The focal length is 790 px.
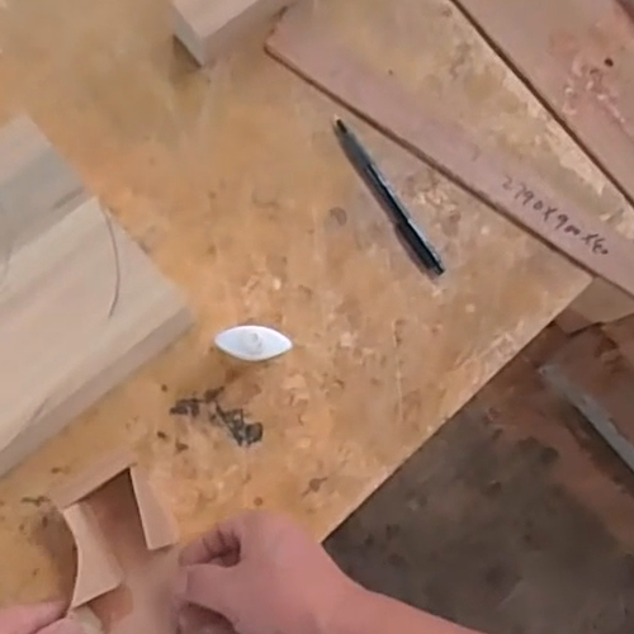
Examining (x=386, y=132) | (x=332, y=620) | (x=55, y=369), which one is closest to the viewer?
(x=332, y=620)

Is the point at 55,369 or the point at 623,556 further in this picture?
the point at 623,556

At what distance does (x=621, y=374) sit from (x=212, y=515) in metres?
0.921

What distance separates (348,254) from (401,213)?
50 mm

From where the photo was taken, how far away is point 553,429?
1.334 metres

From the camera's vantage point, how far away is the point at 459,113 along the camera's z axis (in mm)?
611

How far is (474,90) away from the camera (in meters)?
0.617

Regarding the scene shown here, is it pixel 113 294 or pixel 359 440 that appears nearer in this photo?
pixel 113 294

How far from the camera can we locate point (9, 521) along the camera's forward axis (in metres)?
0.541

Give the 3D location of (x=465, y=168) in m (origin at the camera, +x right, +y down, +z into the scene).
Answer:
(0.112, -0.112, 0.604)

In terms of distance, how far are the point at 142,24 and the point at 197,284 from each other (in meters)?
0.195

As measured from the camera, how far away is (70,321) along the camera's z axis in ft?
1.659

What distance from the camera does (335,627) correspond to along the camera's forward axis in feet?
1.416

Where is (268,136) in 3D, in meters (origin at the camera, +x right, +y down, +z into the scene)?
(-0.036, -0.132, 0.598)

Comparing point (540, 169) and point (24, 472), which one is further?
point (540, 169)

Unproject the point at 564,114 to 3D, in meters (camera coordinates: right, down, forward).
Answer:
(0.193, -0.157, 0.625)

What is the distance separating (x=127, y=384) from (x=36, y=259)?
103mm

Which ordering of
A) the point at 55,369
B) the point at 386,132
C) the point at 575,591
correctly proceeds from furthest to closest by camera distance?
the point at 575,591 > the point at 386,132 > the point at 55,369

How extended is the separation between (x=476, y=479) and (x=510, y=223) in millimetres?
796

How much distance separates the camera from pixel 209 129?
1.954 ft

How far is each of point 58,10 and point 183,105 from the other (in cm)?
11.1

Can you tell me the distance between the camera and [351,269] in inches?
23.22

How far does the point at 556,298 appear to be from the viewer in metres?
0.598
